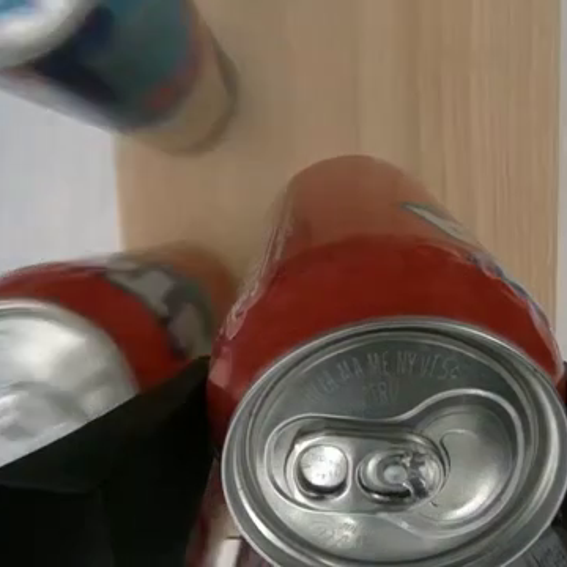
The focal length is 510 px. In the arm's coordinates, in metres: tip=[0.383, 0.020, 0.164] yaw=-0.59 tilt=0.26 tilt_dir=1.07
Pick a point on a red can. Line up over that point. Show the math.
Red can: pixel (383, 386)
Spot straight below the gripper: (363, 378)
Error right in the picture ≈ 0.000 m
Error up in the picture ≈ 0.009 m
Picture right, in the arm's axes = (cos(yaw), sin(yaw)) = (cos(-0.59), sin(-0.59)) = (0.831, -0.556)
Picture up, in the arm's axes = (-sin(yaw), cos(yaw)) = (0.556, 0.831)
Move = error right · picture right + error up · picture up = 0.000 · (0.831, -0.556) + 0.009 · (0.556, 0.831) = (0.005, 0.007) m
Goal = tip + move = (0.383, 0.020) + (0.005, 0.007) = (0.388, 0.027) m
Distance to move = √(0.005² + 0.007²) = 0.009 m
Lined up already (within 0.02 m)? 0.009 < 0.02, so yes
